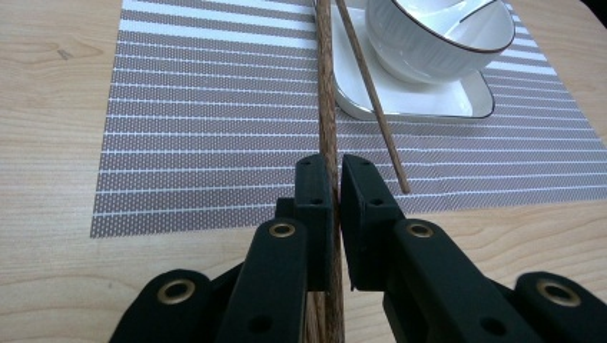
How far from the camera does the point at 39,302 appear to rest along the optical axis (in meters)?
0.140

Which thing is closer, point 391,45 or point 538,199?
point 391,45

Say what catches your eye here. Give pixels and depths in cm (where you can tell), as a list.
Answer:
- striped placemat (215, 107): 21.2 cm
- dark wooden chopstick (325, 86)
- white plate (430, 103): 26.9 cm
- white bowl (435, 35): 20.3 cm

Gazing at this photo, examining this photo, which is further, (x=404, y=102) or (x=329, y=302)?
(x=404, y=102)

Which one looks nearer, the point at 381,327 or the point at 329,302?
the point at 329,302

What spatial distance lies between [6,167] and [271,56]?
180 mm

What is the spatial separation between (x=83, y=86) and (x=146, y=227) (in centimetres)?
10.4

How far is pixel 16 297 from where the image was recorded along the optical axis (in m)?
0.139

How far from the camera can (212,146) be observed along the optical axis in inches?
7.79

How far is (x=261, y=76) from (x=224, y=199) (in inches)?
4.09

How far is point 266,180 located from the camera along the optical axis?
7.74 inches

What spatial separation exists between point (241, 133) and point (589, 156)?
0.335m

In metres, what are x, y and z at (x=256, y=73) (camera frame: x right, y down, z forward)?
(-0.035, -0.075, 0.236)

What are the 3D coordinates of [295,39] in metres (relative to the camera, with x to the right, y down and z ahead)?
(-0.007, -0.114, 0.265)

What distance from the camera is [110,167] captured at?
0.175m

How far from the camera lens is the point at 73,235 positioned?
0.155m

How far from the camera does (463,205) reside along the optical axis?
23.0 cm

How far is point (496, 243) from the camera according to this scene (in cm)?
22.3
